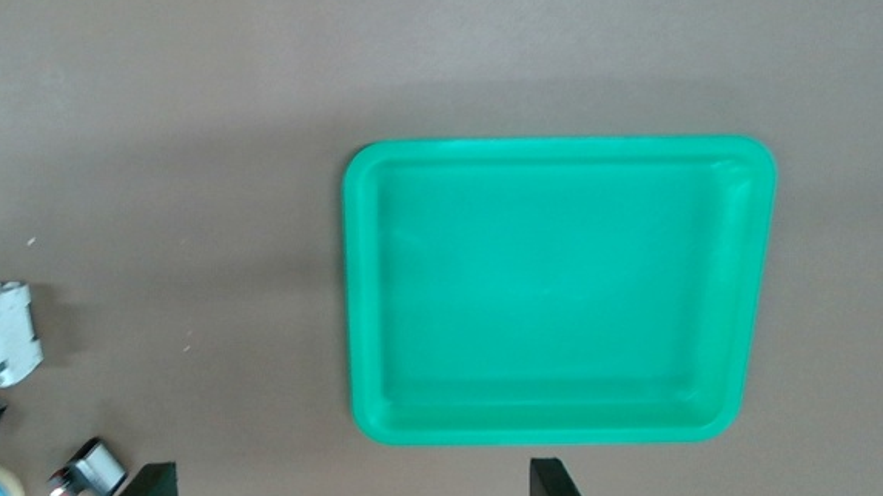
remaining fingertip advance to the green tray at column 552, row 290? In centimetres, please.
34.5
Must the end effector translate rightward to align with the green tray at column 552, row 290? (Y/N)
Y
